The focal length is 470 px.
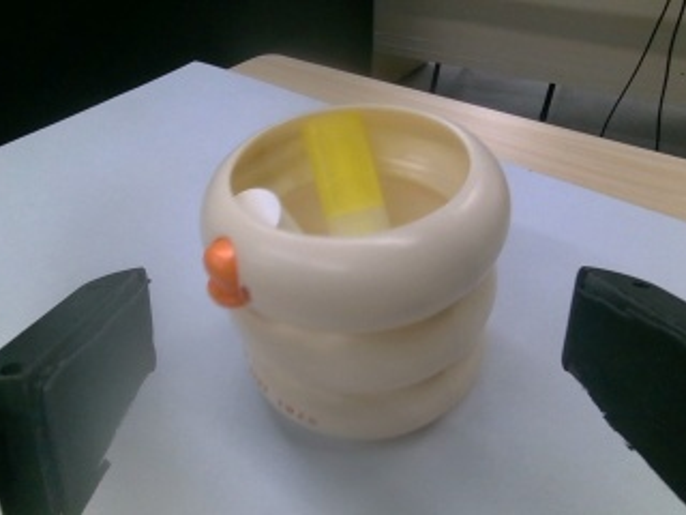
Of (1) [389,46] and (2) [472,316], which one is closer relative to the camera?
(2) [472,316]

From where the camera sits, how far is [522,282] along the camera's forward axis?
0.780 feet

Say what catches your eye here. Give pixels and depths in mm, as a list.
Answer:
- yellow stick (346,174): 182 mm

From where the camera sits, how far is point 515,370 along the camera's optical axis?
0.20m

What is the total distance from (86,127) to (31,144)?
1.96 inches

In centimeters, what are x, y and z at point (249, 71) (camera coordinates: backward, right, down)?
(-53.6, -10.9, -21.6)

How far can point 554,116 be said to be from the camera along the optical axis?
170.4 cm

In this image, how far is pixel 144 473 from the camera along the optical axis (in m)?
0.18

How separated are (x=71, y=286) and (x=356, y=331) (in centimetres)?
20.6

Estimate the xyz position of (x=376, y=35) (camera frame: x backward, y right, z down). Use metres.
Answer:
(-1.605, 0.112, -0.764)

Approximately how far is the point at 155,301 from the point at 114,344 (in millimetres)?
187

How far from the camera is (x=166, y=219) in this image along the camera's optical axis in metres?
0.30

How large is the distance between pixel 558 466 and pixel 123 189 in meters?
0.31

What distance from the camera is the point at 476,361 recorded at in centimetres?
18.6

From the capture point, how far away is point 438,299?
134 mm

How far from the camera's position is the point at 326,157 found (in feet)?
0.60

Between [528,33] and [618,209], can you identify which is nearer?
[618,209]
